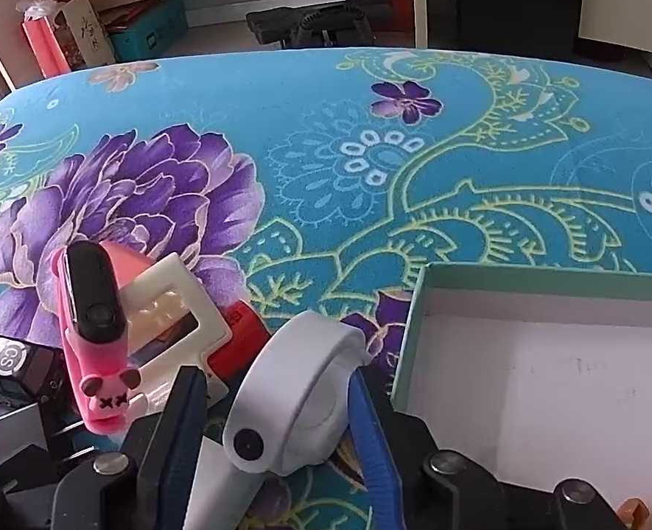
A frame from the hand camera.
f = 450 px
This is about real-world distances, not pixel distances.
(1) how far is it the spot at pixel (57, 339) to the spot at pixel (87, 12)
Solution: 1.339 m
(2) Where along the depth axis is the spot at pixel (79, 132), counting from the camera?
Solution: 0.311 m
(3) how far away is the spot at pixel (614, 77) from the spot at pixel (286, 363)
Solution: 0.319 m
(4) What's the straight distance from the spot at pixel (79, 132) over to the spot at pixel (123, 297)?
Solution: 0.242 m
